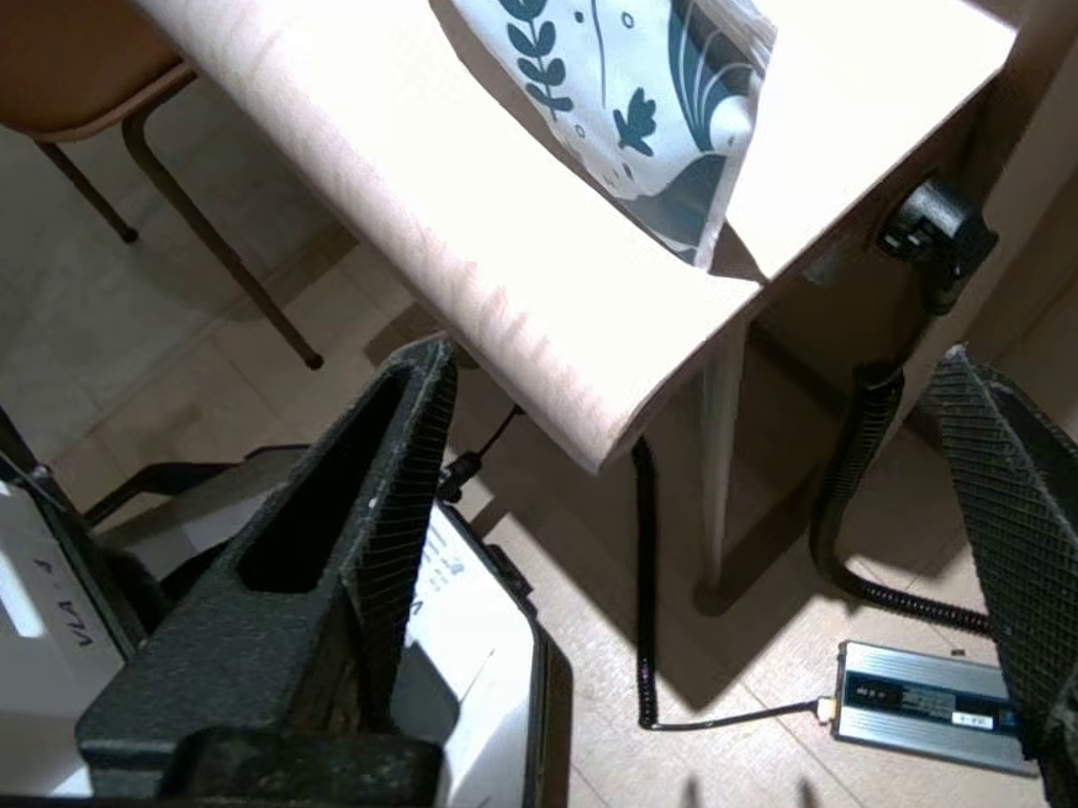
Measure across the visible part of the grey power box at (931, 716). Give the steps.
Real size ≈ 11.3 cm
Opposite edges: (924, 756), (943, 657)
Apparent size = √((943 − 924)² + (756 − 657)²) = 101 px
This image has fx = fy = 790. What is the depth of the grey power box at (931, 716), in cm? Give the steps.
Distance from the camera = focal length × real size ÷ apparent size = 790 × 11.3 ÷ 101 = 88.4 cm
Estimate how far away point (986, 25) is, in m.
0.289
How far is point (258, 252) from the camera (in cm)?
122.3
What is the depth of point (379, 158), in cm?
29.1
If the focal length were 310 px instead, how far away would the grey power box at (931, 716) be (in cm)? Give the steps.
Distance from the camera = focal length × real size ÷ apparent size = 310 × 11.3 ÷ 101 = 34.7 cm
